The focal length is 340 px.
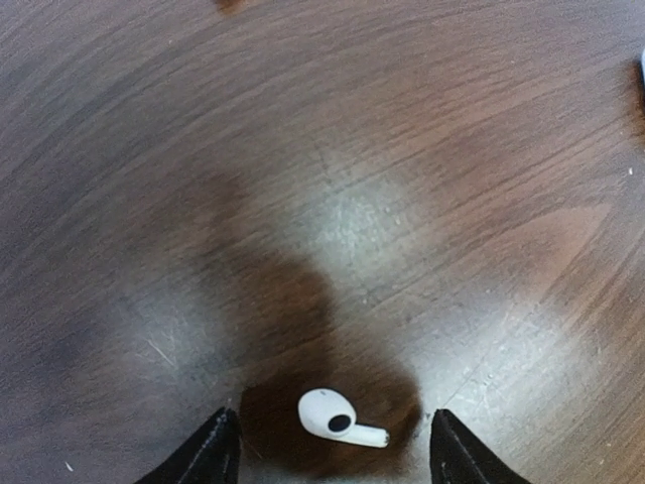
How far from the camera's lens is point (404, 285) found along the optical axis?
105 millimetres

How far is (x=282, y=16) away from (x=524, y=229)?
12.2 cm

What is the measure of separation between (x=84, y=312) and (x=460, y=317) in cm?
13.2

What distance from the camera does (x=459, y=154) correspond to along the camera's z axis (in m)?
0.109

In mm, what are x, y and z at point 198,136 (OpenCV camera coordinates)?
(-45, -39, 105)

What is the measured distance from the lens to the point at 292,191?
10.6 centimetres

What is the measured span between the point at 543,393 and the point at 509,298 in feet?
0.139

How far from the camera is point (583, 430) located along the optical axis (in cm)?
10.4

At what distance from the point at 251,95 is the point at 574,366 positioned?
0.159m

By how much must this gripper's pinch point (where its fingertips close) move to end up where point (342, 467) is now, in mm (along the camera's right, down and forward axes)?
(3, 20, 7)

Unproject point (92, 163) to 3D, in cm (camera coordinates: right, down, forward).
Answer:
(-9.0, -3.3, 10.3)

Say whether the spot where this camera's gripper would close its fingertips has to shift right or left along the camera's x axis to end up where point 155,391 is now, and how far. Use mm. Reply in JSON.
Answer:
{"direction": "left", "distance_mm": 61}

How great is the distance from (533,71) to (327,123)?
0.095 meters

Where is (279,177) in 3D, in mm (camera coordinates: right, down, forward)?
(-16, -24, 106)

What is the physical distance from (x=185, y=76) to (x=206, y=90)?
0.012 meters

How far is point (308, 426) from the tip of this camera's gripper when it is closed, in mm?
12

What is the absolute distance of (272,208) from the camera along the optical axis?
10.5 centimetres

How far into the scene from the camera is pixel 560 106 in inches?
4.46

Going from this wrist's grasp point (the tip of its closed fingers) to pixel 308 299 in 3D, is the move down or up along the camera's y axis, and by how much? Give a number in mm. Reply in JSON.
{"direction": "up", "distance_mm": 38}

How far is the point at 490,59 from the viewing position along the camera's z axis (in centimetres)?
11.3

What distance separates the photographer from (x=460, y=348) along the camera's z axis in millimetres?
105

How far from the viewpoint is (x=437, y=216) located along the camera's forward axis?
0.107 metres
